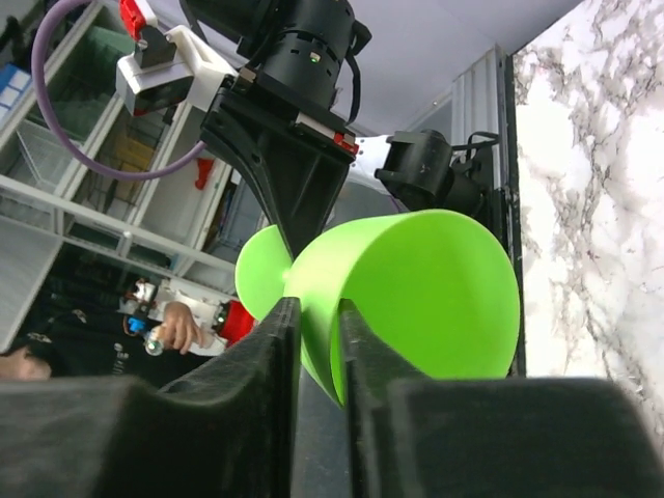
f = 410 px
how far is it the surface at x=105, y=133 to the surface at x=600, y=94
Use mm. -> Around 2166 mm
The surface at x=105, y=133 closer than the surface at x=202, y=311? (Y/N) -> N
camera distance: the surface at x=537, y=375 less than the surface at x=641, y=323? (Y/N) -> N
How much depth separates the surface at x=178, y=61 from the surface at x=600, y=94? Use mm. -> Around 189 mm
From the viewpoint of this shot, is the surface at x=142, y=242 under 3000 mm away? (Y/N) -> Y
